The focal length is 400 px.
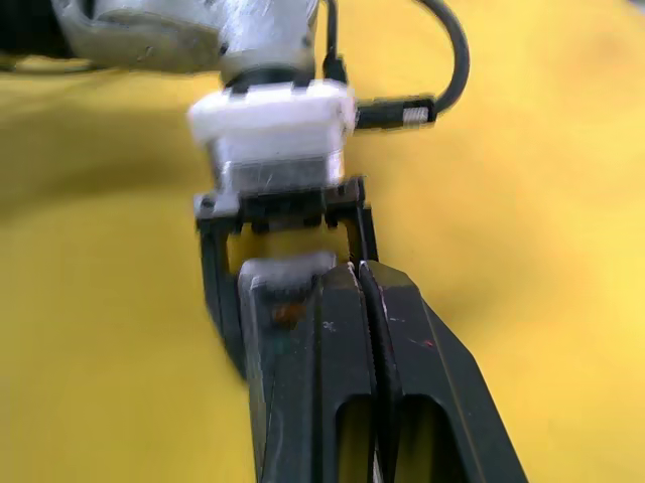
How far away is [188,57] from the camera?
0.184 m

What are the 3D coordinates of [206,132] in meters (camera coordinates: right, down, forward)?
(-0.036, -0.032, 0.120)

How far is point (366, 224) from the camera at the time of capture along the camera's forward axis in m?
0.180

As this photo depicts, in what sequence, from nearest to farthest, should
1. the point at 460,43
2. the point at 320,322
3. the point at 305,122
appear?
1. the point at 320,322
2. the point at 305,122
3. the point at 460,43

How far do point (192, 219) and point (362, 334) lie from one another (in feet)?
0.556

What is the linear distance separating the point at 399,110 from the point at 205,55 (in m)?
0.102

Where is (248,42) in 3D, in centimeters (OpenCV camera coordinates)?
(-3.1, -8.1, 16.2)

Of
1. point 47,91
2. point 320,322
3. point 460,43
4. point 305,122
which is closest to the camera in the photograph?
point 320,322

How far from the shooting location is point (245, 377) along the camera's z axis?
0.173 meters

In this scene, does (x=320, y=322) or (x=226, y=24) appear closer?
(x=320, y=322)

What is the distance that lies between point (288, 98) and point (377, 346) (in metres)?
0.081

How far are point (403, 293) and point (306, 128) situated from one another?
68 mm

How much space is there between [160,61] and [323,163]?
11.3 cm

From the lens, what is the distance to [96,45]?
175 mm

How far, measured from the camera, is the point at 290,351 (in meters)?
0.064

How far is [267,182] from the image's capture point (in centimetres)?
13.0

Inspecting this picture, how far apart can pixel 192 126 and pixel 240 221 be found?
0.201 feet

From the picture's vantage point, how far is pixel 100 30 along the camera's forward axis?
0.169 meters

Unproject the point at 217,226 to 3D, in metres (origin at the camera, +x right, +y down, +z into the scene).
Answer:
(-0.046, -0.005, 0.172)

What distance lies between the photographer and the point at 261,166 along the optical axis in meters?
0.128

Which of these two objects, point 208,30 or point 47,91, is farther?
point 47,91

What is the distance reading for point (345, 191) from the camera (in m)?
0.174

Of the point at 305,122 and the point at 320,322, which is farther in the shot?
the point at 305,122
